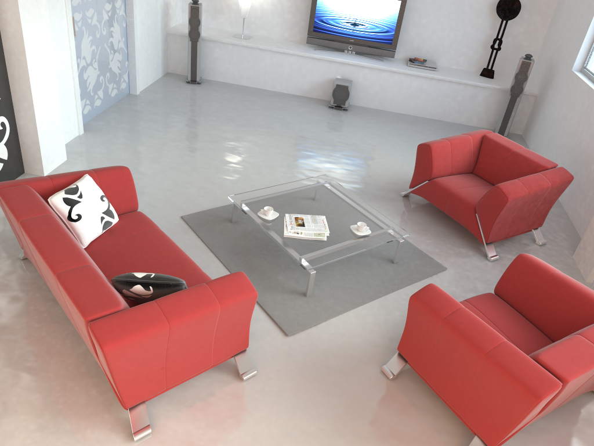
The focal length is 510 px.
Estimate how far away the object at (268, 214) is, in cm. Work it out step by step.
Edge pixels: (260, 209), (272, 220)
Physical span ≈ 13.2 cm
Span in pixels = sqrt((272 - 260)^2 + (220 - 209)^2) = 16 px
Distance = focal length * physical span / span in pixels = 510 * 13.2 / 16 = 420.8 cm
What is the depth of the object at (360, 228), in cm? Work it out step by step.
Edge pixels: (354, 233), (368, 226)
Physical span ≈ 12.7 cm
Span in pixels = sqrt((368 - 354)^2 + (233 - 226)^2) = 16 px
Distance = focal length * physical span / span in pixels = 510 * 12.7 / 16 = 404.8 cm
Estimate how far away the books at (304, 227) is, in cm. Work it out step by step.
Edge pixels: (284, 226), (328, 228)
Physical span ≈ 36.5 cm
Span in pixels = sqrt((328 - 284)^2 + (228 - 226)^2) = 44 px
Distance = focal length * physical span / span in pixels = 510 * 36.5 / 44 = 423.1 cm
